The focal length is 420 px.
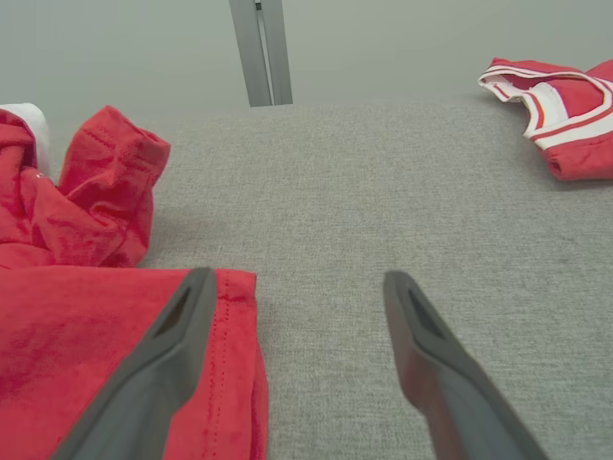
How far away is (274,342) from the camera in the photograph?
18.5cm

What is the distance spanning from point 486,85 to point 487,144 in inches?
3.86

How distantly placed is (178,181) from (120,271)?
0.424 feet

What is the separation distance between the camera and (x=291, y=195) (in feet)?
0.885

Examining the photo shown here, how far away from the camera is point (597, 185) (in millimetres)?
255

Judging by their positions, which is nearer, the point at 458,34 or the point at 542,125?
the point at 542,125

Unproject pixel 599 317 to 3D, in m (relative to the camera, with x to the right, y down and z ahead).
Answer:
(0.123, 0.037, 0.183)

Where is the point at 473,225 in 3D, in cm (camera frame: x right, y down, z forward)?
(8.9, -0.2, 23.4)

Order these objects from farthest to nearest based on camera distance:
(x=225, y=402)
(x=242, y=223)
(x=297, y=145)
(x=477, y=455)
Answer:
(x=297, y=145), (x=242, y=223), (x=225, y=402), (x=477, y=455)

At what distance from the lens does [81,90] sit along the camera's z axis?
2.440 ft

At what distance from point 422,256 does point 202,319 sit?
148 millimetres

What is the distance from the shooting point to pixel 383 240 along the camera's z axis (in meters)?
0.229

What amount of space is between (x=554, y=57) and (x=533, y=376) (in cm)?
65.4

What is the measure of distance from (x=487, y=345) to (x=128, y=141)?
7.19 inches

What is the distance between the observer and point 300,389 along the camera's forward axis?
0.168 metres

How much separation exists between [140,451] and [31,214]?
203 millimetres

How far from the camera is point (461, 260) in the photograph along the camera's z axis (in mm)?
214

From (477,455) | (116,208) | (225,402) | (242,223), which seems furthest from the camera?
(242,223)

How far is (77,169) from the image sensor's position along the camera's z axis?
207 mm

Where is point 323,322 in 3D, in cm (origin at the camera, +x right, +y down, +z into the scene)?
(0.7, 4.2, 19.1)

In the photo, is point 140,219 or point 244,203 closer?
point 140,219

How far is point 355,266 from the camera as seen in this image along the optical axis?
21.6cm

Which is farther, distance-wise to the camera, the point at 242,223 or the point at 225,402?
the point at 242,223
